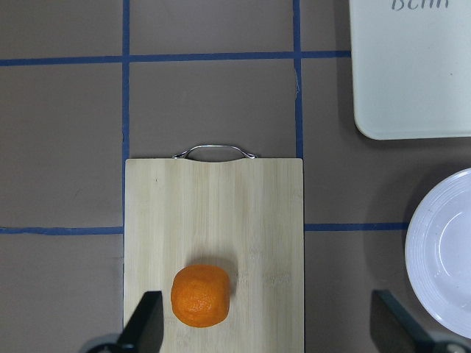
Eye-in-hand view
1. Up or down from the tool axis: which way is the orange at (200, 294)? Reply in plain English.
Shift down.
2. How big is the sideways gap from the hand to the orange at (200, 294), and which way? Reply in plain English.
It comes to 5.5 centimeters left.
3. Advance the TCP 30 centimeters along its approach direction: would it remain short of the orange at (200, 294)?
No.
